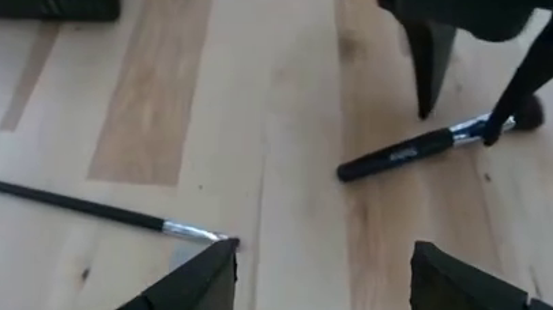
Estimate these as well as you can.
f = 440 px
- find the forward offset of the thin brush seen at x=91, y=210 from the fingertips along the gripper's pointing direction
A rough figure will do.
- 10 cm
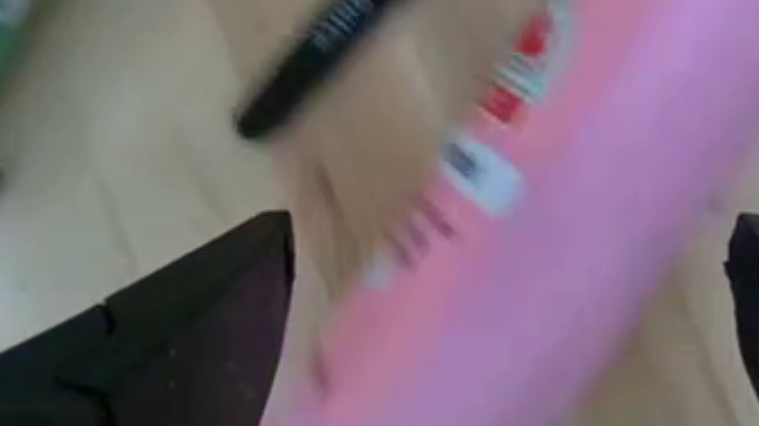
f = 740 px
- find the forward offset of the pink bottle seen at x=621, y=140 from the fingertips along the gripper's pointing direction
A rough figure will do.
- 2 cm
